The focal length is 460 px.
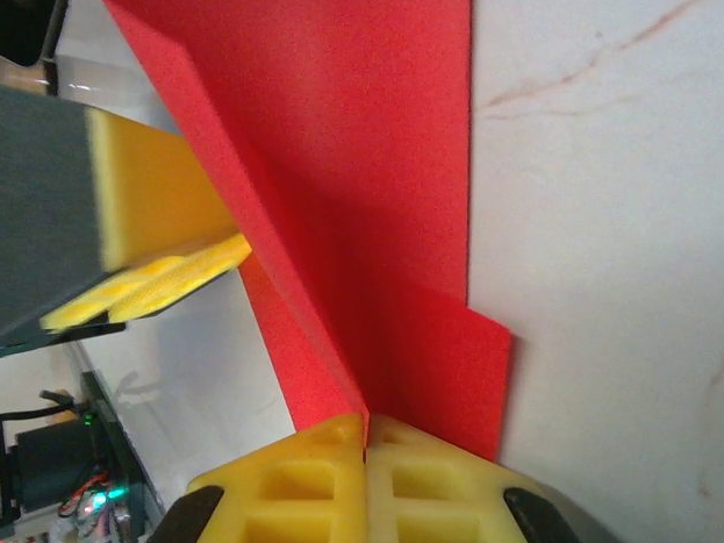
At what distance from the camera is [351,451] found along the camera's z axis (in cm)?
7.4

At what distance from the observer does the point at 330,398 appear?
4.52 inches

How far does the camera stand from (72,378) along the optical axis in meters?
0.543

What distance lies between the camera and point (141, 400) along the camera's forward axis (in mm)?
296

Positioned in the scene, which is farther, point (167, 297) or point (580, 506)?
point (167, 297)

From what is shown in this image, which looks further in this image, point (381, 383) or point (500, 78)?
point (381, 383)

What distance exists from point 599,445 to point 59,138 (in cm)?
11.5

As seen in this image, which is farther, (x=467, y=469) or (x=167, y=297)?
(x=167, y=297)

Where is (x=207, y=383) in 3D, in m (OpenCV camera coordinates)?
(-0.066, 0.047, 0.192)

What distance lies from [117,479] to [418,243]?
1.218 feet

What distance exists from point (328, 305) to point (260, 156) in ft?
0.117

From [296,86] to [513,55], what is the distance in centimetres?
4.5

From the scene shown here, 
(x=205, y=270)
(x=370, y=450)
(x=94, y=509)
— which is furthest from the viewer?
(x=94, y=509)

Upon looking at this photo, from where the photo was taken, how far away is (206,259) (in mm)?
122

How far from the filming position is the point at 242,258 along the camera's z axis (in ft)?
0.449

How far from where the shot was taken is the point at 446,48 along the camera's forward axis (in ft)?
0.249

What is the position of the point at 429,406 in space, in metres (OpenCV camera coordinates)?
(0.013, 0.026, 0.088)

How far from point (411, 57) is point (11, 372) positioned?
741mm

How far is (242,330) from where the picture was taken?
15.7 cm

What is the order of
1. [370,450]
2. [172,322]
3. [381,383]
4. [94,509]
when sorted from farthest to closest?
[94,509]
[172,322]
[381,383]
[370,450]

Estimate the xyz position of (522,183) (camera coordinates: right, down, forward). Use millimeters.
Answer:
(24, -13, 70)

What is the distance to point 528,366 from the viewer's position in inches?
2.85

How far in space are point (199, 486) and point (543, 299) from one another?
5.7cm
